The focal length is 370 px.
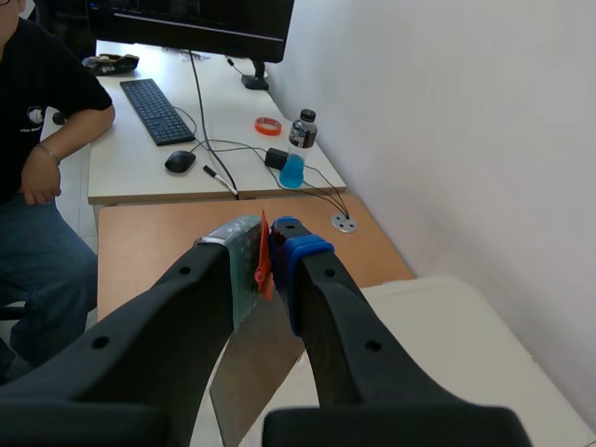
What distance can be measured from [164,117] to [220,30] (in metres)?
0.33

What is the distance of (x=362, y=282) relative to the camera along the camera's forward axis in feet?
2.78

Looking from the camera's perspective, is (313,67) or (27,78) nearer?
(27,78)

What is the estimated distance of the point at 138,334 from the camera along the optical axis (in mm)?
65

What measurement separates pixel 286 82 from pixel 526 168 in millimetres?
1058

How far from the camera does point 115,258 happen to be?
0.74m

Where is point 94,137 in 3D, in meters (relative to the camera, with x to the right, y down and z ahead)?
(-0.563, -0.227, 0.971)

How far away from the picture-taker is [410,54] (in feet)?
2.81

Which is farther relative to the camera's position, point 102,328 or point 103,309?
point 103,309

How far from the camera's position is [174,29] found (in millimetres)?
1109

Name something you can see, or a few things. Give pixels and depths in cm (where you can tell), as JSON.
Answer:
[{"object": "keyboard", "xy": [155, 110], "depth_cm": 114.0}, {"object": "orange handle", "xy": [263, 257], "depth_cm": 12.3}, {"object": "plate", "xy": [250, 364]}, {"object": "person", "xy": [36, 140], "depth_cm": 86.1}]

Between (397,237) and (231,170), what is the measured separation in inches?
19.19

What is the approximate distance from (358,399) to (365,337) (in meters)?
0.01

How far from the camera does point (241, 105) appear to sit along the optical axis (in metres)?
1.33

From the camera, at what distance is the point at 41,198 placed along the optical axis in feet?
2.97

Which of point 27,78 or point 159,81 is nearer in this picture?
point 27,78

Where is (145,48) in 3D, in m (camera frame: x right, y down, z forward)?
(-0.657, -0.719, 1.500)

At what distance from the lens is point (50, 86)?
0.85 meters
